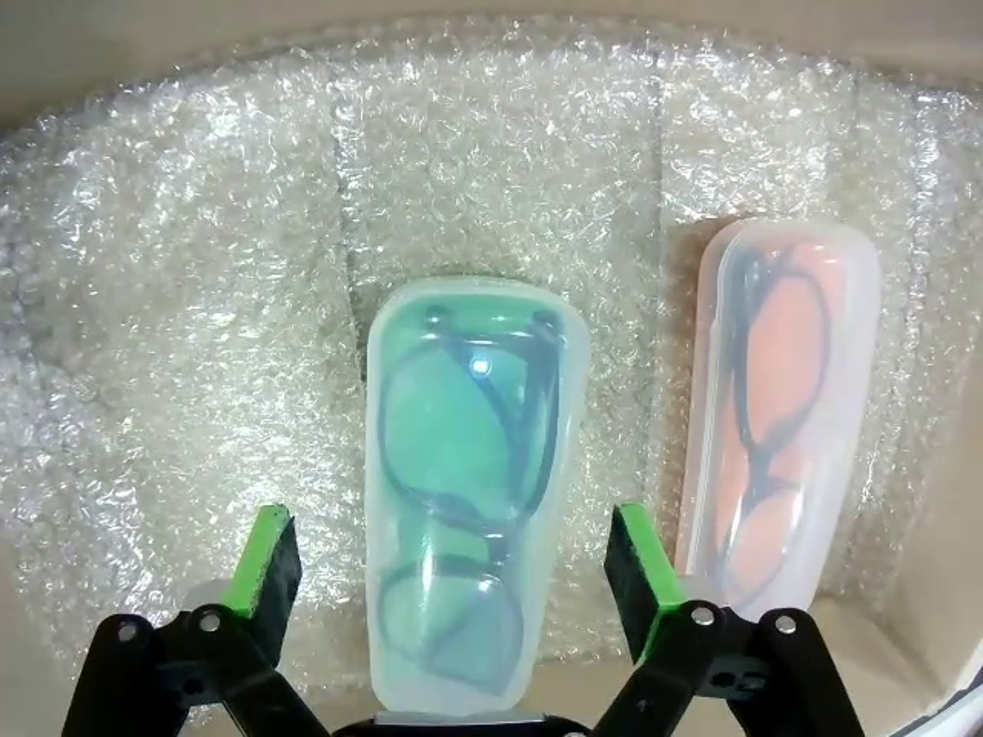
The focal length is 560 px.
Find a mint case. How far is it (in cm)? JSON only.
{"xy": [469, 492], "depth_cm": 15.3}
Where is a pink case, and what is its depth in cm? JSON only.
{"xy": [776, 416], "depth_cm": 16.0}
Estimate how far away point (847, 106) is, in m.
0.144
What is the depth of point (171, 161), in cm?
13.1
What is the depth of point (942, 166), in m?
0.138
